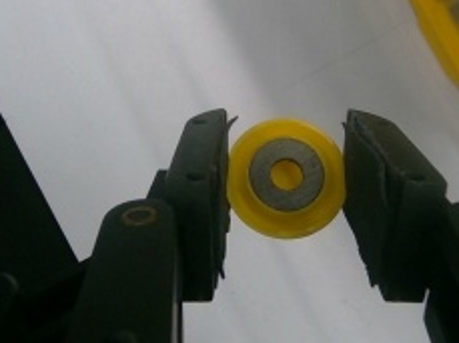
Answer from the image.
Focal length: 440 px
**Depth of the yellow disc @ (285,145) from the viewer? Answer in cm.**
Its depth is about 8.7 cm.

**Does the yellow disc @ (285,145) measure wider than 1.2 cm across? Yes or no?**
Yes

